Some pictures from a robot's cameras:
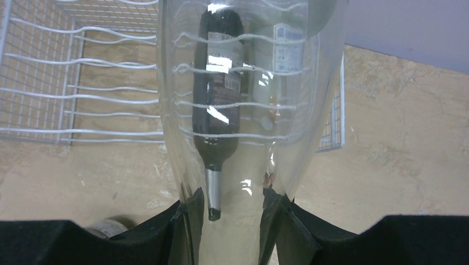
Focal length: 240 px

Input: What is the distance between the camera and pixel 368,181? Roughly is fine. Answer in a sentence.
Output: The camera sees pixel 368,181 at a depth of 38 cm.
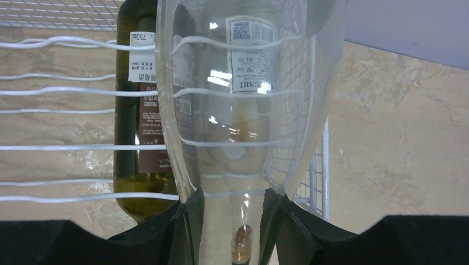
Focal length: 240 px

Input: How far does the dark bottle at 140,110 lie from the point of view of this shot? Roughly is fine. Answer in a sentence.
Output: From where the picture was taken, the dark bottle at 140,110 is about 21 cm away.
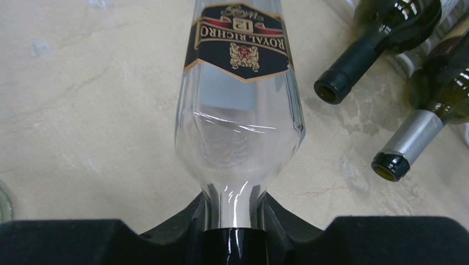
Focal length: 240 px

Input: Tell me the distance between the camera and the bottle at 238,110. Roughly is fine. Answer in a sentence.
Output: Judging by eye, the bottle at 238,110 is 12 cm from the camera.
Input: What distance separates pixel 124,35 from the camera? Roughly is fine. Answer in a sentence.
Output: Pixel 124,35 lies at roughly 24 cm from the camera.
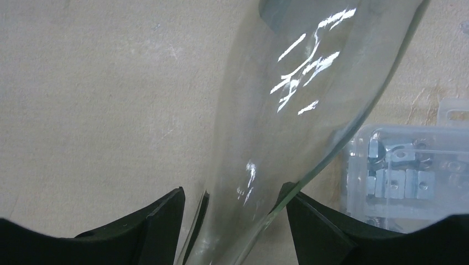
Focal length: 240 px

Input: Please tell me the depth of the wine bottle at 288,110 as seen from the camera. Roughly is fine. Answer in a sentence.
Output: The wine bottle at 288,110 appears at a camera distance of 17 cm.
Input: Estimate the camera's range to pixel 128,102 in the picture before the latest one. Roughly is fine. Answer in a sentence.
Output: Relative to the camera, pixel 128,102 in the picture before the latest one sits at a depth of 23 cm.
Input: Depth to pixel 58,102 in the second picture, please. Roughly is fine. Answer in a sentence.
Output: Seen from the camera, pixel 58,102 in the second picture lies at a depth of 28 cm.
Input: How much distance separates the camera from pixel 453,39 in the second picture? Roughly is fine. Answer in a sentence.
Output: Pixel 453,39 in the second picture sits 28 cm from the camera.
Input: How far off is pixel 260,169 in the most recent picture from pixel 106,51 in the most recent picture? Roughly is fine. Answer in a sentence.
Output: A string stretched from pixel 106,51 in the most recent picture to pixel 260,169 in the most recent picture would measure 14 cm.
